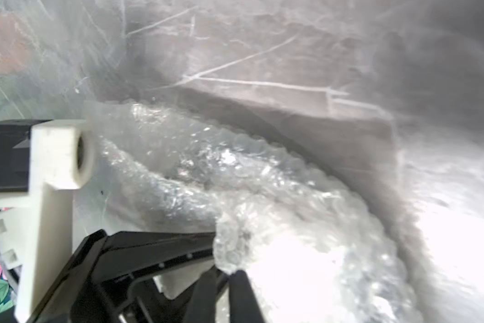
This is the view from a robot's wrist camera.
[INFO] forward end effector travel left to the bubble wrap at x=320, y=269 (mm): 37
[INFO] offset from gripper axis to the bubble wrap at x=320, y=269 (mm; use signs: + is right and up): 54, -36
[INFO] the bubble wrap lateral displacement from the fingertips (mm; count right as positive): 54
